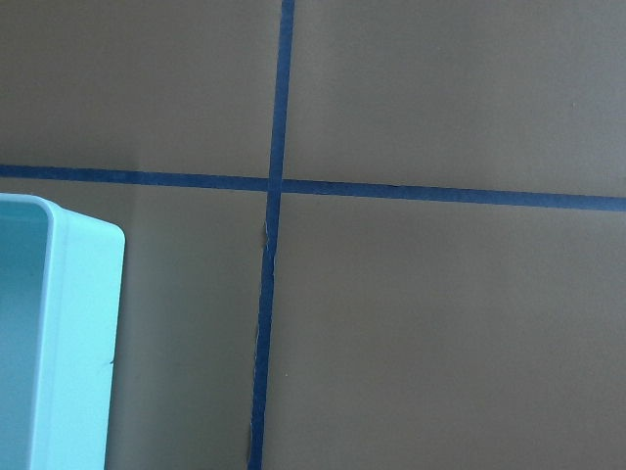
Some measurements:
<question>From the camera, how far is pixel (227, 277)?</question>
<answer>In camera coordinates, pixel (227, 277) has a depth of 34.9 cm.</answer>
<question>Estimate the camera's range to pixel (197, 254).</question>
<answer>The estimated depth of pixel (197, 254) from the camera is 35.1 cm.</answer>
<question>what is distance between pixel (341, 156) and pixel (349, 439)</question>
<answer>Taking depth into account, pixel (341, 156) and pixel (349, 439) are 21.4 cm apart.</answer>
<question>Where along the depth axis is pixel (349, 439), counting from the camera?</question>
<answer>The camera is separated from pixel (349, 439) by 33.8 cm.</answer>
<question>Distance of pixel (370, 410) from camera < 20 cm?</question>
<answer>No.</answer>
